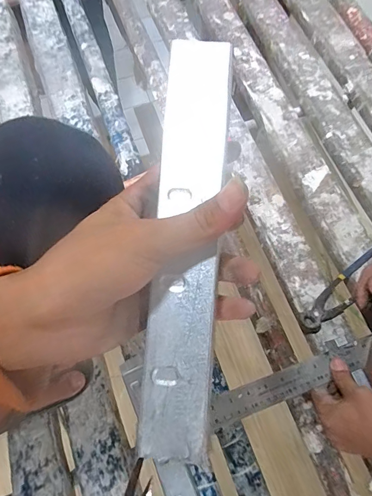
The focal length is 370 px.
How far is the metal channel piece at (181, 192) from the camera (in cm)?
21.6
